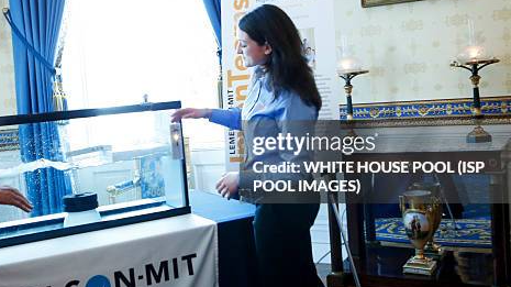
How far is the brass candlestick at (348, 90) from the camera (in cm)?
414.1
